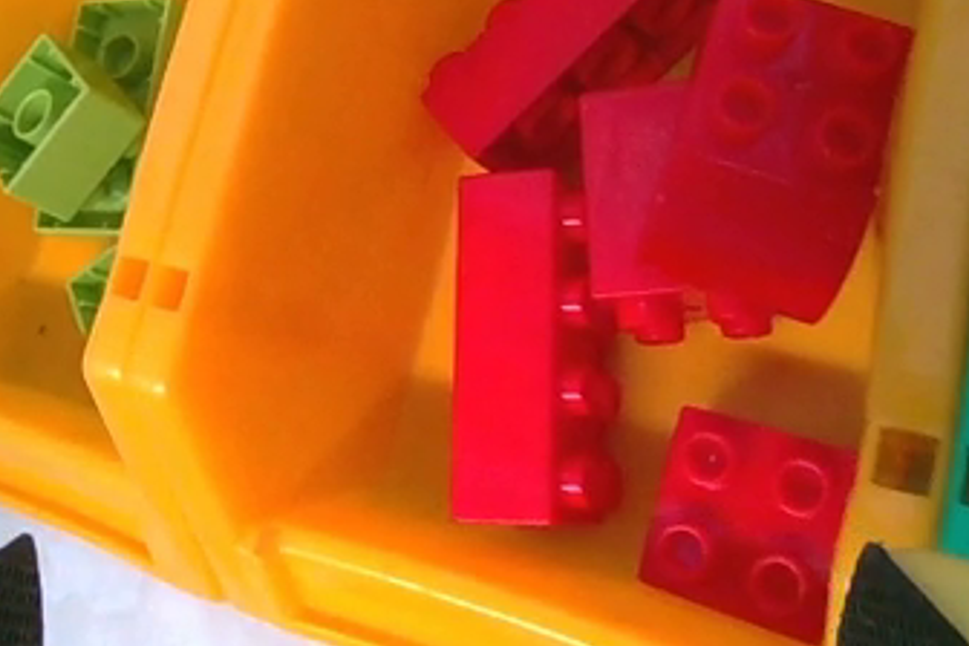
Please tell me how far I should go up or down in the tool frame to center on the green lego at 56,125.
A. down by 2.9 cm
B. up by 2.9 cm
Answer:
A.
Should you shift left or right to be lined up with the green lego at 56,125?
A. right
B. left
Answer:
B.
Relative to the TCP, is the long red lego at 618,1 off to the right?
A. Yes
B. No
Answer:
A.
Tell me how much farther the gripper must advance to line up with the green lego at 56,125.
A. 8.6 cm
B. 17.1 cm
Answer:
B.
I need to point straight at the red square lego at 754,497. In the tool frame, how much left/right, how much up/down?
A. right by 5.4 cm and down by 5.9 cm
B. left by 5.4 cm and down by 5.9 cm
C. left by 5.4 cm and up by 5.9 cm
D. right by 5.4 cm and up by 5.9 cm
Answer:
A.
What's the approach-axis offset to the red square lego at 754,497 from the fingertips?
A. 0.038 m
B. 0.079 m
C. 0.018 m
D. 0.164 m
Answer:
B.
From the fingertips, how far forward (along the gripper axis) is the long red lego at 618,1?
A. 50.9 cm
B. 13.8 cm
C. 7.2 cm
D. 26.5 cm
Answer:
B.
